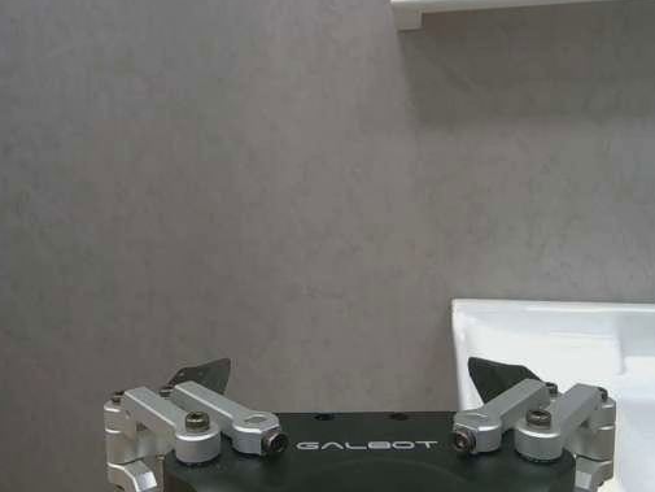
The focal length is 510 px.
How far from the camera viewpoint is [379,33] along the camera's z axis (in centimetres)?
19.7

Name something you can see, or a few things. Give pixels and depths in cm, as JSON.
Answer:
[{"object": "grey wall", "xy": [166, 165], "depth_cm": 22.4}]

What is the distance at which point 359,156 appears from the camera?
0.682 feet

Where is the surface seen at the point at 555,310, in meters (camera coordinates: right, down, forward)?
(0.089, 0.025, 0.197)

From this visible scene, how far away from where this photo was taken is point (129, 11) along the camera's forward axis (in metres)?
0.213

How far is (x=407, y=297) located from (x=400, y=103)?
80 millimetres

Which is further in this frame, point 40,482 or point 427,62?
point 40,482

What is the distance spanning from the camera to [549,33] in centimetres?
18.7

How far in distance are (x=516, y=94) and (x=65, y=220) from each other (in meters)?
0.206

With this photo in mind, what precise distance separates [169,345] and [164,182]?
78 millimetres

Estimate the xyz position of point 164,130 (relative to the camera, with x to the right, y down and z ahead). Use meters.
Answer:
(-0.071, -0.050, 0.221)

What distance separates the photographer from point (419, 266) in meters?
0.213

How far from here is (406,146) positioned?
204 millimetres

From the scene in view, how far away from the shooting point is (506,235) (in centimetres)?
20.4

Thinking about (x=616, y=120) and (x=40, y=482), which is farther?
(x=40, y=482)

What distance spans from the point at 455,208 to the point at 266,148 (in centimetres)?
8.2

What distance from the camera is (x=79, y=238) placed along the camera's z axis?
24.0cm
